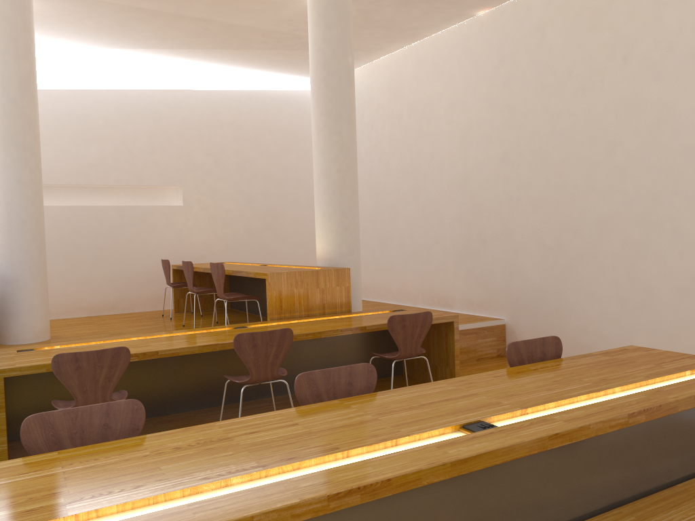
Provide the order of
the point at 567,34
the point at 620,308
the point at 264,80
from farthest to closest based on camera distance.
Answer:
the point at 264,80
the point at 567,34
the point at 620,308

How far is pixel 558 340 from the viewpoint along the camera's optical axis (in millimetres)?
3123

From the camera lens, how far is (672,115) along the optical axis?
14.6ft

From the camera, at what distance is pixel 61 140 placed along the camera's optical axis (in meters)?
7.34

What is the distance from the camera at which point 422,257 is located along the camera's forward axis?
23.7ft

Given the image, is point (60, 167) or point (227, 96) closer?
point (60, 167)

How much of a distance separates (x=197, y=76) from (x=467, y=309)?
487 centimetres

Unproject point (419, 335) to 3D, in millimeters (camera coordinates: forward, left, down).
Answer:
(4285, -510, 534)

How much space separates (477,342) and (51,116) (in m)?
5.66

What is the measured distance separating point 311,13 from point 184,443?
4.72 meters

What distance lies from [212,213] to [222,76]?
1.94 metres

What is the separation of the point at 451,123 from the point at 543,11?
1532 millimetres

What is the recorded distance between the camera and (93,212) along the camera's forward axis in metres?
7.54

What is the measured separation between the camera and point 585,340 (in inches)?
206

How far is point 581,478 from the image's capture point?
197 cm

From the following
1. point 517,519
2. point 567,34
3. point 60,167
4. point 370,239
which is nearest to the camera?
point 517,519

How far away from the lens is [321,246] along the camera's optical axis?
5688 millimetres

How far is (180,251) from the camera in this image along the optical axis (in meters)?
8.08

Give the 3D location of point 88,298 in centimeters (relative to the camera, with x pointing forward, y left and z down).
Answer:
(752, 324, 48)

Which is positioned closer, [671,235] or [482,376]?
[482,376]

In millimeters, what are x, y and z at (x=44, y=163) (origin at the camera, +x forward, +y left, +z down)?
(7259, 3655, -1167)

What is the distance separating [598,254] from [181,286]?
14.8 ft

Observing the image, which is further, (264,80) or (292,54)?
(264,80)
